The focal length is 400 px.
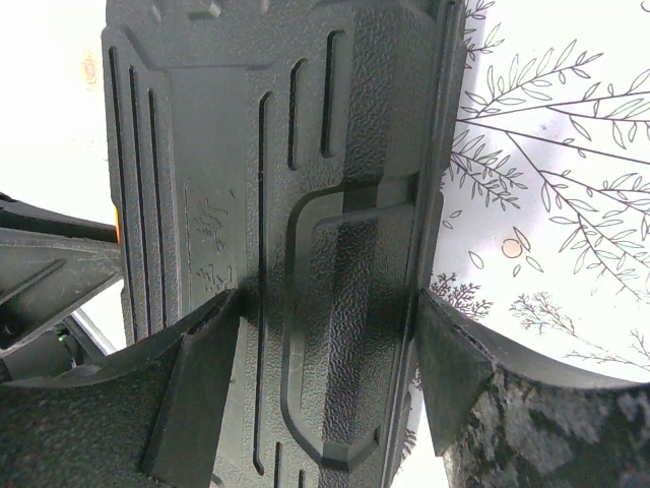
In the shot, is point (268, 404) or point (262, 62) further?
point (268, 404)

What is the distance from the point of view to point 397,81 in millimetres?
101

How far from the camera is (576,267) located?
0.443 ft

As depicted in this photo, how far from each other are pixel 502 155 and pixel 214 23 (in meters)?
0.106

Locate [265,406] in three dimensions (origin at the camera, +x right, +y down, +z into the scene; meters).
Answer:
(-0.023, 0.058, 0.146)

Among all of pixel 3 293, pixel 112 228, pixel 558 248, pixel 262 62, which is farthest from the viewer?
pixel 112 228

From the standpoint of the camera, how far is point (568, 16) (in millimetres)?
121

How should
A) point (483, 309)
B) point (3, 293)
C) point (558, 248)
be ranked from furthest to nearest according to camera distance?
point (3, 293), point (483, 309), point (558, 248)

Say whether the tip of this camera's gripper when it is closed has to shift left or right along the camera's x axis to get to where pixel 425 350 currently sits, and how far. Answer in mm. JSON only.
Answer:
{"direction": "right", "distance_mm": 31}

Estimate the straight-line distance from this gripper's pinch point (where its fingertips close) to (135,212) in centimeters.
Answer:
9.6

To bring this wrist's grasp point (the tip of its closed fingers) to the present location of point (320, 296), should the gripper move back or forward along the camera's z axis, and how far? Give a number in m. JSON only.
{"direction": "back", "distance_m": 0.031}

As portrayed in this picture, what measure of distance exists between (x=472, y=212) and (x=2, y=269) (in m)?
0.219

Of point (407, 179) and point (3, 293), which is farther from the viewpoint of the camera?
point (3, 293)

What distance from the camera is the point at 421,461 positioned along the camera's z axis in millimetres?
192

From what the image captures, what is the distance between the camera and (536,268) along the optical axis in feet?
0.468

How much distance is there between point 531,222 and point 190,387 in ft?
0.400

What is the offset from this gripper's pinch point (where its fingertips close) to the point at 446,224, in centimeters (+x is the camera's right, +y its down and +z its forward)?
(4.8, -2.8, 0.9)

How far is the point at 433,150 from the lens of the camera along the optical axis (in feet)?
0.406

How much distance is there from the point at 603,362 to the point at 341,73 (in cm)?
13.0

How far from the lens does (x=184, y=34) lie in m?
0.133

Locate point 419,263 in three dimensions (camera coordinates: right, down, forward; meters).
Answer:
(0.031, 0.005, 0.134)

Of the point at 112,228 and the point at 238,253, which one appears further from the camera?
the point at 112,228

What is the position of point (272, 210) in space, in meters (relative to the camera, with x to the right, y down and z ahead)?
(-0.018, -0.012, 0.125)

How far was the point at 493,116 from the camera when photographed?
140 millimetres

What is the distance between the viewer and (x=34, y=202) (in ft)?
1.353

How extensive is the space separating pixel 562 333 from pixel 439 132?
0.086 m

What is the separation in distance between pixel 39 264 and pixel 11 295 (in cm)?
1.9
